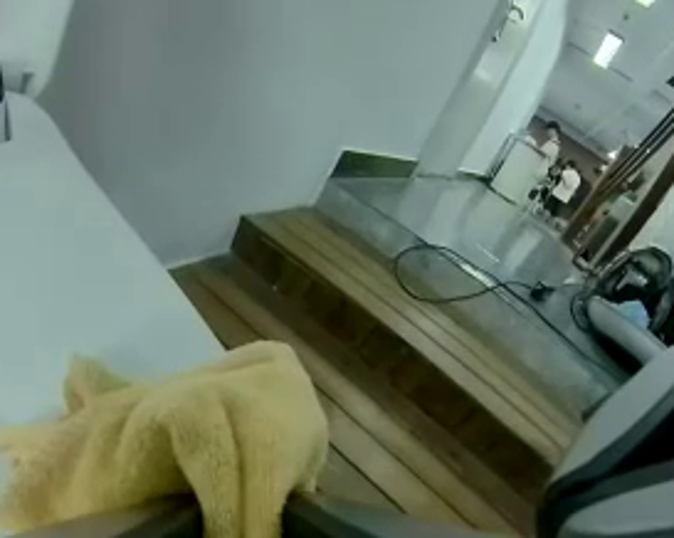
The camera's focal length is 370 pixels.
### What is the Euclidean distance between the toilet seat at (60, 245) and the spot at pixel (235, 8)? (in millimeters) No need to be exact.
564 mm

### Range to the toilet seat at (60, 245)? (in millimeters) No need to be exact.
139 mm

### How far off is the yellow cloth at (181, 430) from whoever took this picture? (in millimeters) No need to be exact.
82 mm

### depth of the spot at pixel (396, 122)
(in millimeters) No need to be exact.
1329 mm

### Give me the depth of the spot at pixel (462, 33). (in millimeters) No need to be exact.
1376 mm

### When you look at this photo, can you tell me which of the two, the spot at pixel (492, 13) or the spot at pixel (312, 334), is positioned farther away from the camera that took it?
the spot at pixel (492, 13)

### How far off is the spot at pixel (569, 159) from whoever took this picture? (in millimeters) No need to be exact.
4514 mm

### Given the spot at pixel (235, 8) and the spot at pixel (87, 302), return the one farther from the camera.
the spot at pixel (235, 8)

